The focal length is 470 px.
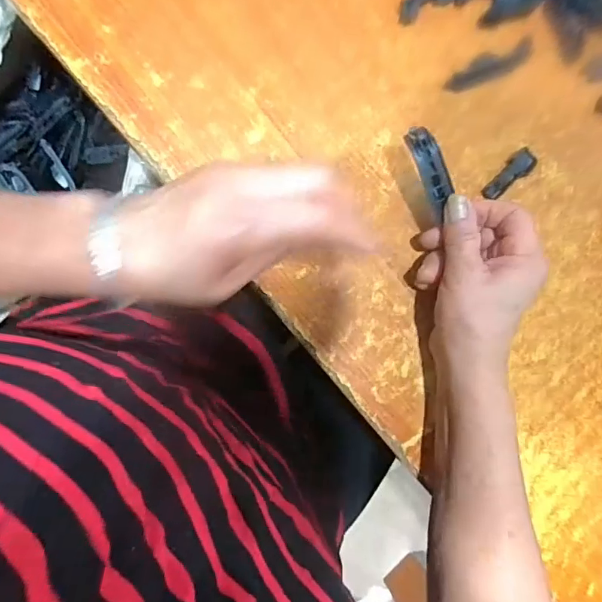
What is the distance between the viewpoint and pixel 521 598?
0.28 meters

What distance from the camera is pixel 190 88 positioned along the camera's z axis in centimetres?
33.6

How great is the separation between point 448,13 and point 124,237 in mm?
310

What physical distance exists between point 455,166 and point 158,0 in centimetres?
25.2

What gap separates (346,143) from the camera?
0.36 meters

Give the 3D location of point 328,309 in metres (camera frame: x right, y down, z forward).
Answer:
(0.020, 0.006, 0.351)

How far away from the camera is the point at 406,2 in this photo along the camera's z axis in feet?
1.15

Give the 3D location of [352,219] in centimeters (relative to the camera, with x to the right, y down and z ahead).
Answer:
(3.9, -6.2, 35.5)

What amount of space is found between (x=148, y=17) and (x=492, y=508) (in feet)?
1.33

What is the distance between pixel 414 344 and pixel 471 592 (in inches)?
6.51

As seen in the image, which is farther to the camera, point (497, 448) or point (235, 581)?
point (497, 448)

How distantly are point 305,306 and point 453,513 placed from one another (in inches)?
6.75

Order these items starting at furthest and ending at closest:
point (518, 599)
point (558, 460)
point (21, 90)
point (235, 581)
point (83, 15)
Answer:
point (21, 90)
point (558, 460)
point (83, 15)
point (518, 599)
point (235, 581)

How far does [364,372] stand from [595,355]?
0.20 metres

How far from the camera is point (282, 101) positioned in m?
0.35

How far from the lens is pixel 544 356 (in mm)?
383

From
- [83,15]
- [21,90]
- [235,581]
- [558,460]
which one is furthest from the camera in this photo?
[21,90]

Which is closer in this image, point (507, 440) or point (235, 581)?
point (235, 581)

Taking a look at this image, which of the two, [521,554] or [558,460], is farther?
[558,460]

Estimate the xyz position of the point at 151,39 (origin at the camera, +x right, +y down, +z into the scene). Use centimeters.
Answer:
(-10.7, -18.6, 33.2)

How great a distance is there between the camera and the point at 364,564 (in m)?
1.03

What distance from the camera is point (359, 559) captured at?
1.04 metres

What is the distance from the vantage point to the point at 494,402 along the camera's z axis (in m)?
0.30
